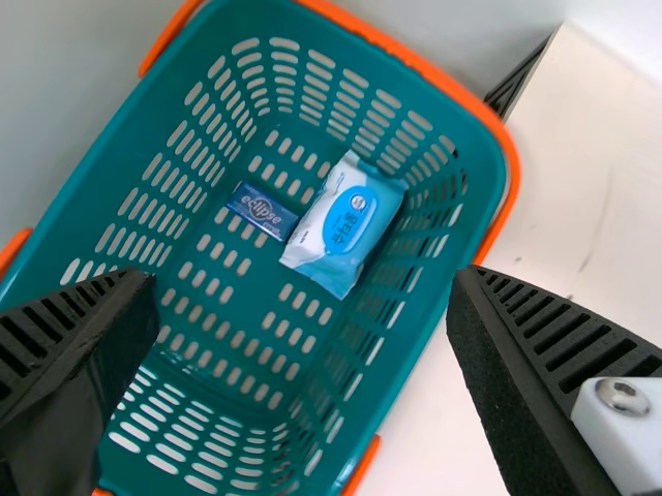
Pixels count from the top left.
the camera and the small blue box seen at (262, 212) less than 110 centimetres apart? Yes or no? yes
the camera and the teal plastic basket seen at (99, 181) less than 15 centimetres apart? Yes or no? no
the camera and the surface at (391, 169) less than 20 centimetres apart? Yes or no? no
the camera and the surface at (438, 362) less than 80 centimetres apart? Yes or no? yes
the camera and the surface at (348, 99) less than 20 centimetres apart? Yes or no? no
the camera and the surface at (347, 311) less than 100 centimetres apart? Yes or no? yes
